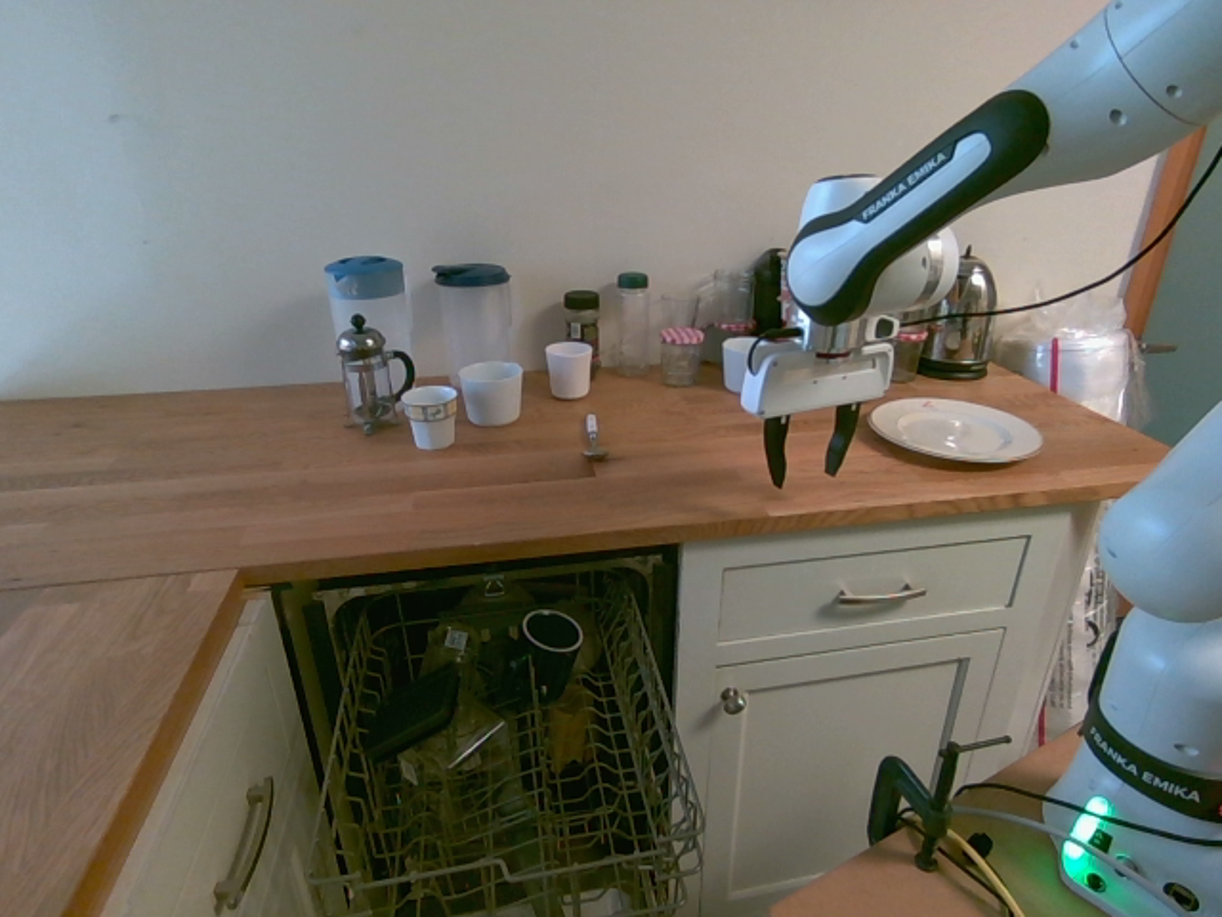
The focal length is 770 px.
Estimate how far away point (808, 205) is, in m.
0.80
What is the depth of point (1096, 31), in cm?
53.6
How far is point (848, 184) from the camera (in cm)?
77.4
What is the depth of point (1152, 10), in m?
0.50
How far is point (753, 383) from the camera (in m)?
0.84
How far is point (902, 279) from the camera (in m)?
0.71
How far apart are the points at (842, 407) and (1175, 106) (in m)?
0.45
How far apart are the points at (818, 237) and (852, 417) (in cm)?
29.4
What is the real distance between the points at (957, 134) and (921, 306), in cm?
19.9
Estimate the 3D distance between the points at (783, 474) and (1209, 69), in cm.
52.7
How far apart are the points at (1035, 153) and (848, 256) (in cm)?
15.9
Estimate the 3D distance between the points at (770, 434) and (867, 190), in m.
0.28
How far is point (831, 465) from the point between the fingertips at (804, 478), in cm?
4.2
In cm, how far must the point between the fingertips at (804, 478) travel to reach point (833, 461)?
4.4
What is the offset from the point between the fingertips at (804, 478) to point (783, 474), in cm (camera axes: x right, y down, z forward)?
-3.4, -0.5, -3.5
